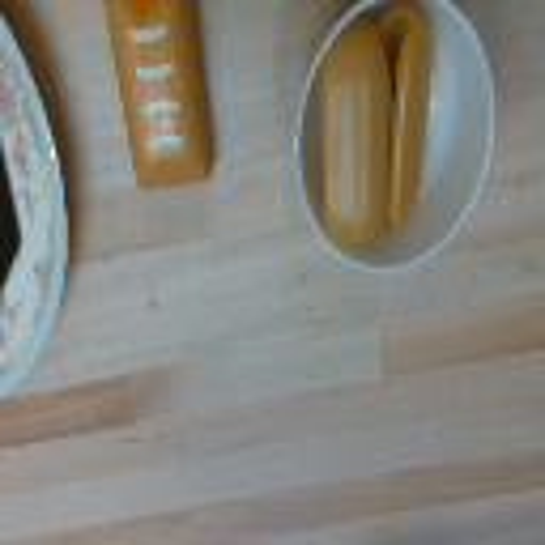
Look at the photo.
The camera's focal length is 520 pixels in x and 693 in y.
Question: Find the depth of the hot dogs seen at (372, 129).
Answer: 0.296 meters

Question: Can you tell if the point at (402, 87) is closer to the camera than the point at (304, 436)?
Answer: Yes

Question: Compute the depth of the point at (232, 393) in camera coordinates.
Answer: 0.408 meters

